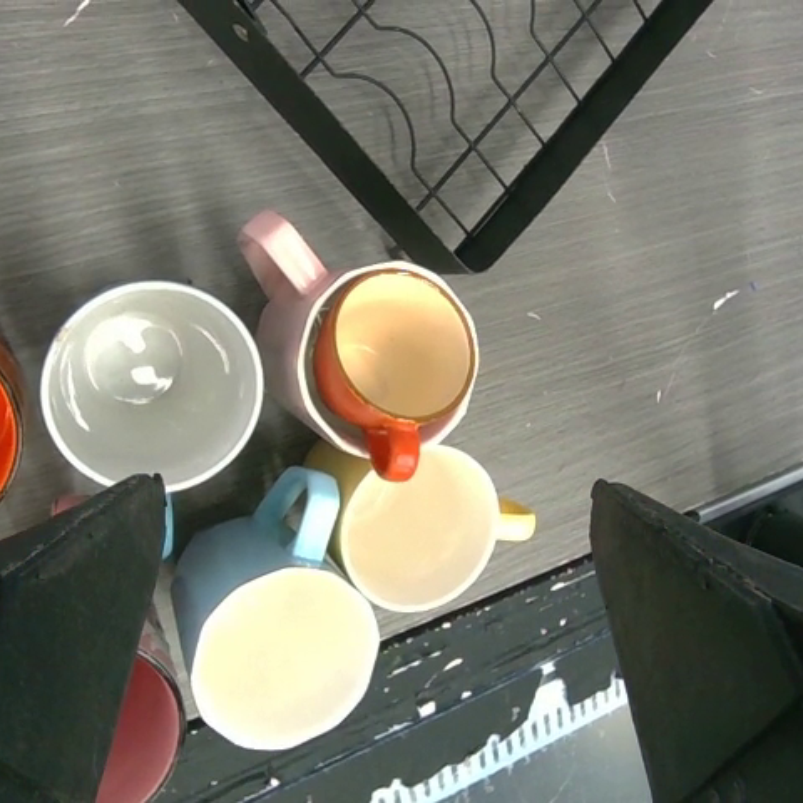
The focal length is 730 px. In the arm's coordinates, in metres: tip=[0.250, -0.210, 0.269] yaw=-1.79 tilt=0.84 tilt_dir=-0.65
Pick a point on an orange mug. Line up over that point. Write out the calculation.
Orange mug: pixel (395, 347)
Going straight down, the gripper lands at: (213, 403)
Offset right in the image ≈ 0.068 m
Offset up in the image ≈ 0.023 m
Image right, in the arm's axes = (cos(yaw), sin(yaw)) = (cos(-1.79), sin(-1.79)) = (-0.217, -0.976)
Image up, in the arm's axes = (-sin(yaw), cos(yaw)) = (0.976, -0.217)
Move = offset right * image right + offset up * image up = 0.068 * (-0.217, -0.976) + 0.023 * (0.976, -0.217) = (0.008, -0.071) m
Target = tip + move = (0.250, -0.210) + (0.008, -0.071) = (0.258, -0.281) m
Distance to move = sqrt(0.008^2 + (-0.071)^2) = 0.071 m
Already lined up (within 0.02 m)? 0.071 >= 0.02, so no
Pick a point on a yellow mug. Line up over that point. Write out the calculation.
Yellow mug: pixel (420, 527)
Going straight down, the gripper lands at: (213, 403)
Offset right in the image ≈ 0.093 m
Offset up in the image ≈ -0.062 m
Image right, in the arm's axes = (cos(yaw), sin(yaw)) = (cos(-1.79), sin(-1.79)) = (-0.217, -0.976)
Image up, in the arm's axes = (-sin(yaw), cos(yaw)) = (0.976, -0.217)
Move = offset right * image right + offset up * image up = 0.093 * (-0.217, -0.976) + (-0.062) * (0.976, -0.217) = (-0.081, -0.077) m
Target = tip + move = (0.250, -0.210) + (-0.081, -0.077) = (0.169, -0.287) m
Distance to move = sqrt((-0.081)^2 + (-0.077)^2) = 0.112 m
Already lined up (within 0.02 m)? 0.112 >= 0.02, so no
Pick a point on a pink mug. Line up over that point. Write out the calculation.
Pink mug: pixel (301, 285)
Going straight down, the gripper lands at: (213, 403)
Offset right in the image ≈ 0.035 m
Offset up in the image ≈ 0.048 m
Image right, in the arm's axes = (cos(yaw), sin(yaw)) = (cos(-1.79), sin(-1.79)) = (-0.217, -0.976)
Image up, in the arm's axes = (-sin(yaw), cos(yaw)) = (0.976, -0.217)
Move = offset right * image right + offset up * image up = 0.035 * (-0.217, -0.976) + 0.048 * (0.976, -0.217) = (0.039, -0.045) m
Target = tip + move = (0.250, -0.210) + (0.039, -0.045) = (0.289, -0.255) m
Distance to move = sqrt(0.039^2 + (-0.045)^2) = 0.060 m
Already lined up (within 0.02 m)? 0.060 >= 0.02, so no
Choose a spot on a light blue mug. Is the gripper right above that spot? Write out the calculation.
Light blue mug: pixel (276, 626)
Going straight down, the gripper lands at: (213, 403)
Offset right in the image ≈ 0.021 m
Offset up in the image ≈ -0.094 m
Image right, in the arm's axes = (cos(yaw), sin(yaw)) = (cos(-1.79), sin(-1.79)) = (-0.217, -0.976)
Image up, in the arm's axes = (-sin(yaw), cos(yaw)) = (0.976, -0.217)
Move = offset right * image right + offset up * image up = 0.021 * (-0.217, -0.976) + (-0.094) * (0.976, -0.217) = (-0.096, 0.000) m
Target = tip + move = (0.250, -0.210) + (-0.096, 0.000) = (0.154, -0.210) m
Distance to move = sqrt((-0.096)^2 + 0.000^2) = 0.096 m
Lined up (within 0.02 m)? 0.096 >= 0.02, so no
